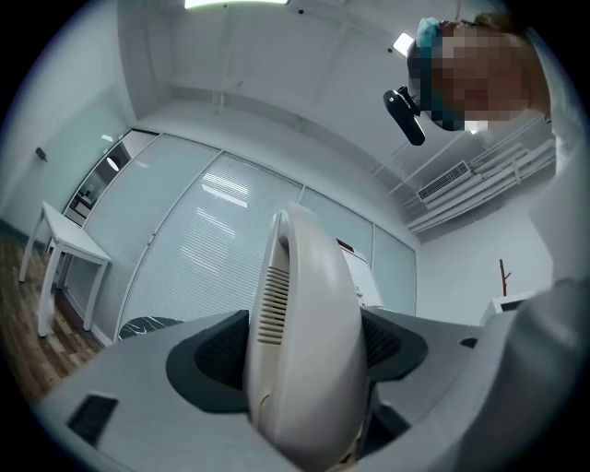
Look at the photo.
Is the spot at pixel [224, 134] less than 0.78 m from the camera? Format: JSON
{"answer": false}

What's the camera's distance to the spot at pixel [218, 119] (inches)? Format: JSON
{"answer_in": 61.9}

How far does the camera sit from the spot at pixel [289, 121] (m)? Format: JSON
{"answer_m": 1.881}

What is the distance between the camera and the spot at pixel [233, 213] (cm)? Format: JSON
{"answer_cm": 121.9}

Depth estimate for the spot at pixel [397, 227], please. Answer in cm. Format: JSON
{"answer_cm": 193.9}

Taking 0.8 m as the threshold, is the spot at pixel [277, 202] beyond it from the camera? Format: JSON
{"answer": true}

